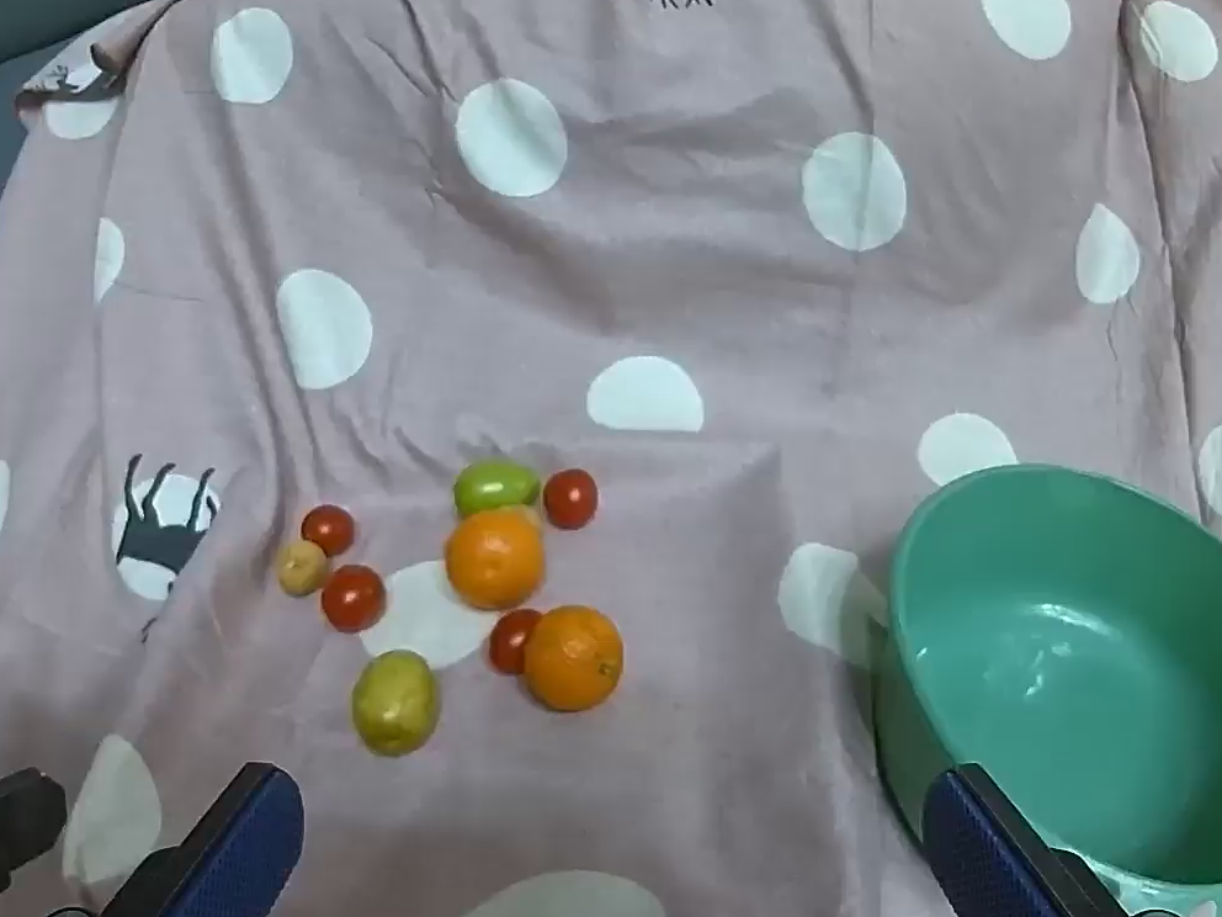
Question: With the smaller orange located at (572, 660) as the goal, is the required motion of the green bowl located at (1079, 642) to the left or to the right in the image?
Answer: Left

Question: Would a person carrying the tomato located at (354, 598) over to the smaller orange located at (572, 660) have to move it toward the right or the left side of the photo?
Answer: Right

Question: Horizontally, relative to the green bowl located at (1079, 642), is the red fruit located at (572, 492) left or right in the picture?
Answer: Left

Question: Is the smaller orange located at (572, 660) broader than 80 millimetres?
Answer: No

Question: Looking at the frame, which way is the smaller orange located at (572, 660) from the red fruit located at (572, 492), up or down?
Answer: Down

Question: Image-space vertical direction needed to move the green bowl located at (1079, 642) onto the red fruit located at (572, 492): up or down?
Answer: Up

